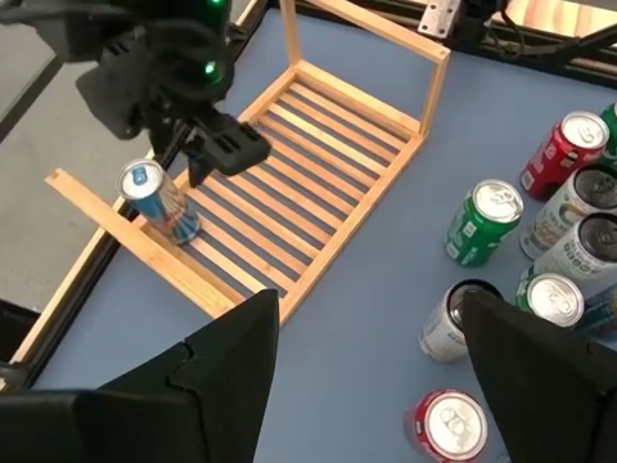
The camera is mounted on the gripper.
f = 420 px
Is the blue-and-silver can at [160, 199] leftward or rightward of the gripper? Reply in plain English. To line up with the blue-and-silver can at [160, 199], the gripper must shift left.
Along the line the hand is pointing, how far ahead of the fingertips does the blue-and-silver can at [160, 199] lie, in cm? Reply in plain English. The remaining forward travel before the fingers are even with the blue-and-silver can at [160, 199] is 35.2 centimeters.
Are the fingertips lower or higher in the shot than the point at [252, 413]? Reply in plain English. The fingertips are higher in the shot.
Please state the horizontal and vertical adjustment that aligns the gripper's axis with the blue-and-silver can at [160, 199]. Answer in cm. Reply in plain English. The in-plane displacement from the gripper axis to the blue-and-silver can at [160, 199] amounts to 20.4 centimeters left and 6.5 centimeters down.
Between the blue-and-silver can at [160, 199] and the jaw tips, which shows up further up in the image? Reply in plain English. In the image, the blue-and-silver can at [160, 199] appears further up.
